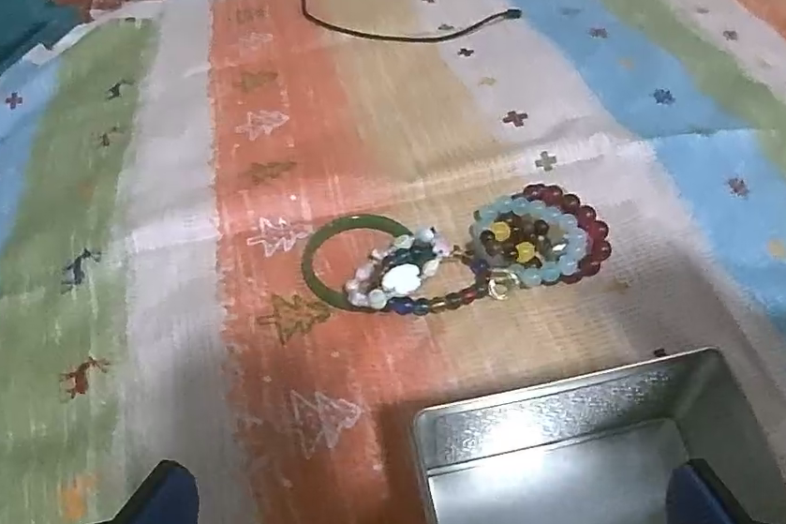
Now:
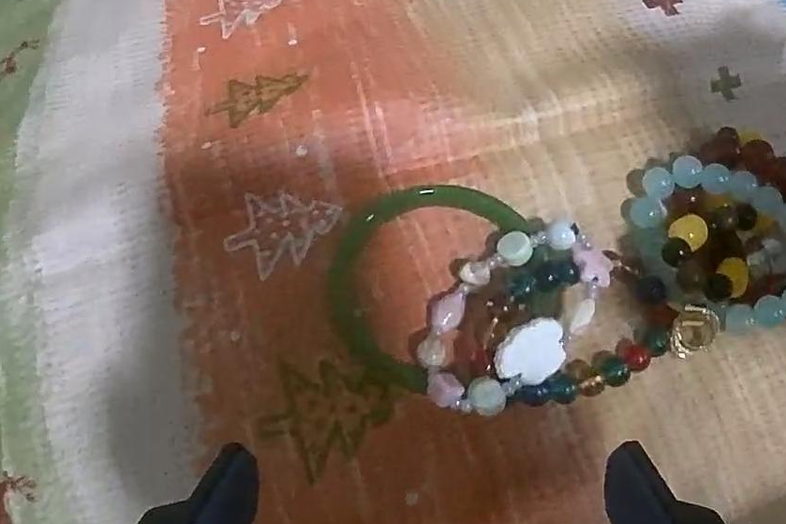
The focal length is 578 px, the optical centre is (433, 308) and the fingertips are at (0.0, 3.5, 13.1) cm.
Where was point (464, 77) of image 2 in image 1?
[384, 164]
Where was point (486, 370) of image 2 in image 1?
[377, 285]
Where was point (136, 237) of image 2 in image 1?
[195, 235]
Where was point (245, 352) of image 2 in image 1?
[255, 288]
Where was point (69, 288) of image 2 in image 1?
[152, 257]
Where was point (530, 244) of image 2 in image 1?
[410, 239]
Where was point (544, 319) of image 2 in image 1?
[408, 264]
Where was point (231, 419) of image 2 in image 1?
[243, 316]
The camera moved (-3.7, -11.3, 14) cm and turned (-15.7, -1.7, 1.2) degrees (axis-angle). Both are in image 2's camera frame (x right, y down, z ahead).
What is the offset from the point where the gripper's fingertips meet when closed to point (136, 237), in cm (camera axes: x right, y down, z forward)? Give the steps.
Same point in image 1: (195, 235)
Lens distortion: large, but it mostly cancels out here
Corrected for the turn = (195, 235) rotated by (15.7, 1.7, -1.2) degrees = (195, 71)
Disparity in y = 71 - 237 = -166 px
Pixels from centre = 71 - 308 = -237 px
Depth = (focal length × move down - pixels from centre × move ahead) / disparity = (578 × (-11.3) - (-237) × 14) / (-166) = (-6531.4 - (-3318)) / (-166) = -3213.4 / (-166) = 19.4 cm
Right of the camera ≈ -11.1 cm
Down from the camera ≈ -2.6 cm
Offset = (right, down, depth) - fingertips = (-11.1, -2.6, 19.4) - (0.0, 3.5, 13.1) = (-11.1, -6.1, 6.3) cm
Would the fingertips close on that exact spot? no
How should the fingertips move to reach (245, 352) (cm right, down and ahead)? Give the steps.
Same point in image 1: (255, 288)
Lens distortion: small
Corrected for the turn = (255, 288) rotated by (15.7, 1.7, -1.2) degrees = (264, 128)
Disparity in y = 128 - 352 = -224 px
Pixels from centre = 128 - 308 = -180 px
Depth = (focal length × move down - pixels from centre × move ahead) / disparity = (578 × (-11.3) - (-180) × 14) / (-224) = (-6531.4 - (-2520)) / (-224) = -4011.4 / (-224) = 17.9 cm
Right of the camera ≈ -6.0 cm
Down from the camera ≈ 1.4 cm
Offset = (right, down, depth) - fingertips = (-6.0, 1.4, 17.9) - (0.0, 3.5, 13.1) = (-6.0, -2.1, 4.8) cm
Would the fingertips close on that exact spot? no
